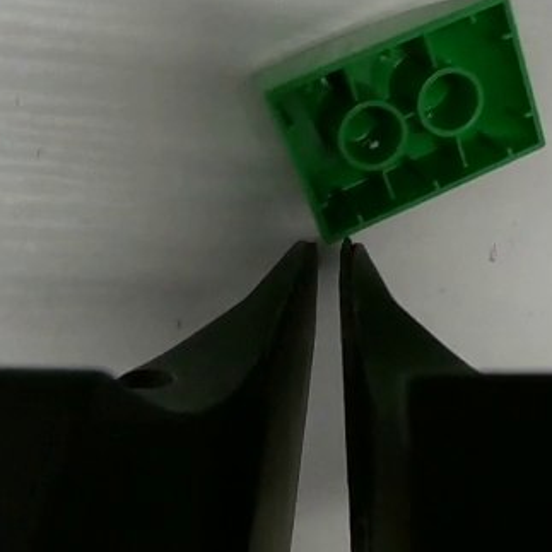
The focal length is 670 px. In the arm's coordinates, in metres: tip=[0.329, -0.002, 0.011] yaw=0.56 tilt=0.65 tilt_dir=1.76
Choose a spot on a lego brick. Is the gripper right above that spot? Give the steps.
Lego brick: at (405, 115)
Where the gripper would land: (327, 258)
Offset right in the image: about 0.011 m
Offset up in the image: about 0.035 m
Image right, in the arm's axes = (cos(yaw), sin(yaw)) = (cos(0.56), sin(0.56)) = (0.847, 0.531)
Image up, in the arm's axes = (-sin(yaw), cos(yaw)) = (-0.531, 0.847)
Move = offset right * image right + offset up * image up = 0.011 * (0.847, 0.531) + 0.035 * (-0.531, 0.847) = (-0.009, 0.035) m
Goal = tip + move = (0.329, -0.002) + (-0.009, 0.035) = (0.320, 0.033) m
Length of the move = sqrt((-0.009)^2 + 0.035^2) = 0.036 m
Lined up (within 0.02 m)? 0.036 >= 0.02, so no
